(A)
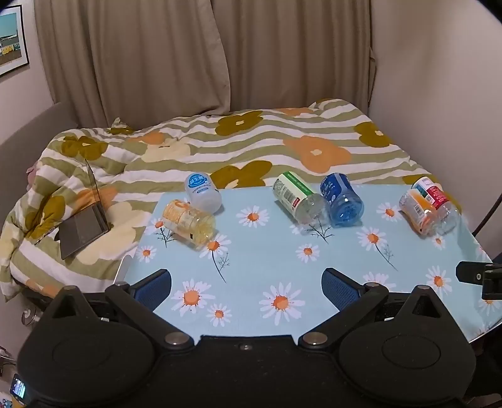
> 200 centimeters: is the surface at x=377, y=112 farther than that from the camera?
No
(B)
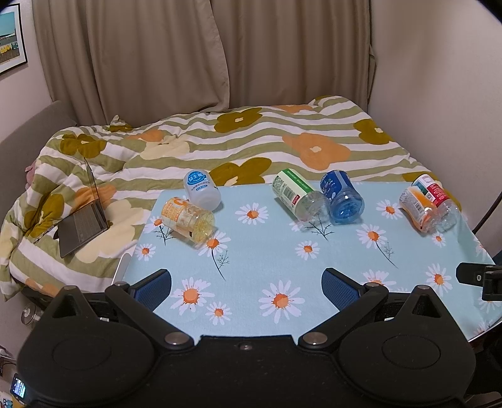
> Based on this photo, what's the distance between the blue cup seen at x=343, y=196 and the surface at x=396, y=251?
Approximately 14.1 centimeters
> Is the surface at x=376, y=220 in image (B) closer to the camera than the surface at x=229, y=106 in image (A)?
Yes
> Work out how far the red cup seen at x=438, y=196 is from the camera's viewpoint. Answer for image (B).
Approximately 35.8 centimeters
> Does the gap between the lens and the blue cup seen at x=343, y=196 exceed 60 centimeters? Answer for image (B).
No
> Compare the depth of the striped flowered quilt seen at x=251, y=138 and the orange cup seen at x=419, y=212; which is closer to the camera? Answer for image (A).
The orange cup
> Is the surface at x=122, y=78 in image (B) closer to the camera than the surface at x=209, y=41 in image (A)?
No
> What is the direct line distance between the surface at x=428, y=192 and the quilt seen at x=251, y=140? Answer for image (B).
Approximately 74.9 centimeters
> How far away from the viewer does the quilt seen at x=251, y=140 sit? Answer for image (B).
Approximately 97.6 centimeters
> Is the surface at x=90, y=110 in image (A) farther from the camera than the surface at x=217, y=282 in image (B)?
Yes
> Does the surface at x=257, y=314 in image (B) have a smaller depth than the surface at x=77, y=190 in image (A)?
Yes
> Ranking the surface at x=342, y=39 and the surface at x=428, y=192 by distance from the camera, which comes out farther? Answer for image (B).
The surface at x=342, y=39
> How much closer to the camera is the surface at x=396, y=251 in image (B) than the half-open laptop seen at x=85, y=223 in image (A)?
40.7 centimeters
